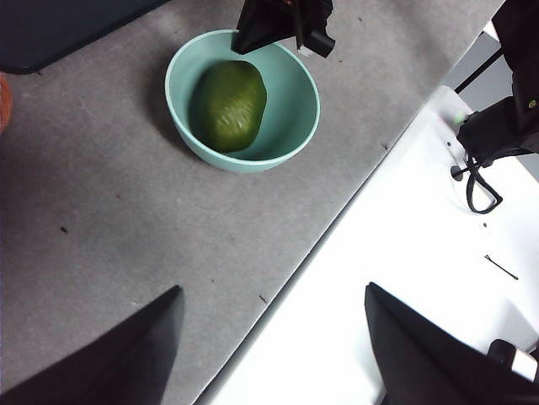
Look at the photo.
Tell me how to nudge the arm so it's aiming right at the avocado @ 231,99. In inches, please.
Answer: 1.4 inches left, 1.7 inches up
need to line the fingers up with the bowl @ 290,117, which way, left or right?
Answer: Right
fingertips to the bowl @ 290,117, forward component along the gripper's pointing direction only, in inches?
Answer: 9.4 inches
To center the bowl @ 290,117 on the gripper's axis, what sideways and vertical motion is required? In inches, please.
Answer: 0.5 inches right, 0.9 inches up
